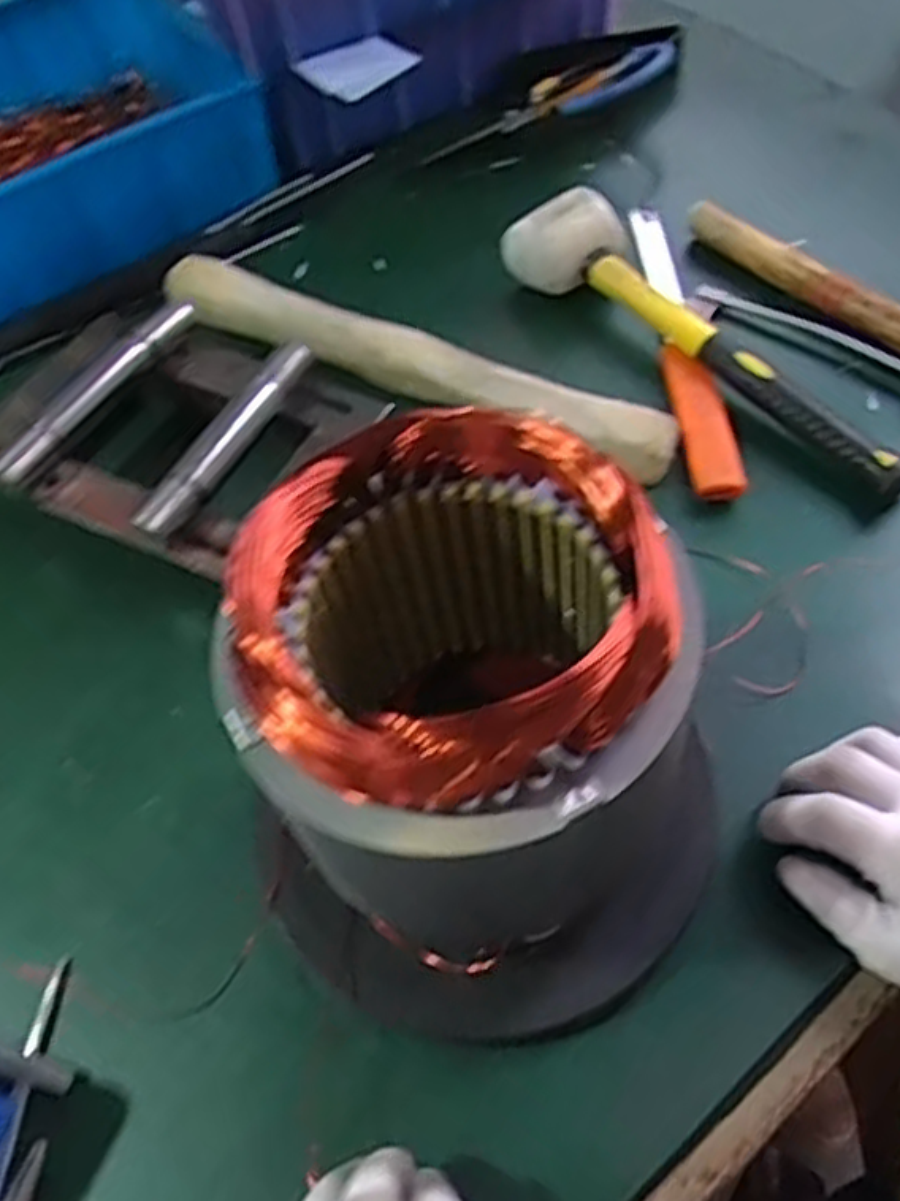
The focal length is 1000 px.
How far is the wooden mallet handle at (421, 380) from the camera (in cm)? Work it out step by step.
Edge pixels: (169, 270), (673, 454)
Actual size ≈ 30.8 cm
Size in the image = √((673 - 169)² + (454 - 270)²) = 537 px
Distance from the camera = focal length · actual size / size in the image = 1000 · 30.8 / 537 = 57.4 cm
